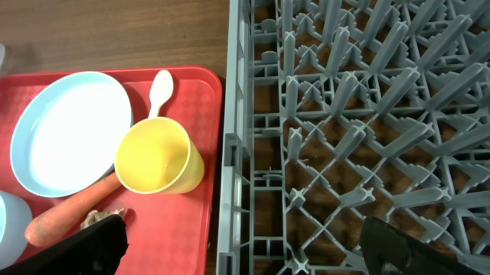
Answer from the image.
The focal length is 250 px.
[request] Sharing only one half of the picture, left or right, which half would mostly show the bowl seen at column 16, row 214?
[reply] left
[request] In a list sorted by decreasing x-coordinate, would an object exactly at the image centre come after or before the bowl seen at column 16, row 214?
[reply] before
